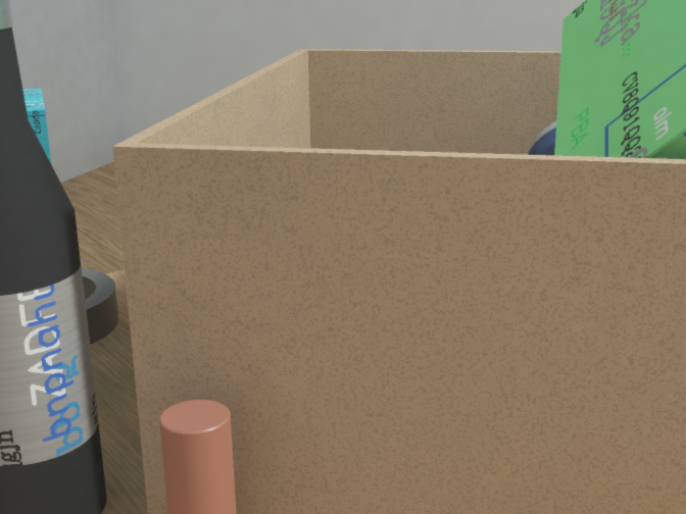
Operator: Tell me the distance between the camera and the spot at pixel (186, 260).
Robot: 0.381 m.
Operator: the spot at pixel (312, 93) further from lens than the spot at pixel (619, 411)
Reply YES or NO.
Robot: YES.
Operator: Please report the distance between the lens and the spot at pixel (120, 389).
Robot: 0.553 m.
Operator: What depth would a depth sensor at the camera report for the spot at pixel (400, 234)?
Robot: 0.360 m.
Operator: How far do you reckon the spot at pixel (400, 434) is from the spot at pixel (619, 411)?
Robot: 0.085 m.
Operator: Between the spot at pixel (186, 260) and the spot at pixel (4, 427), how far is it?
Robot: 0.103 m.
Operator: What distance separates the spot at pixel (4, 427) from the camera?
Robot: 0.394 m.
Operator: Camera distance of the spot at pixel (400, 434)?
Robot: 0.388 m.
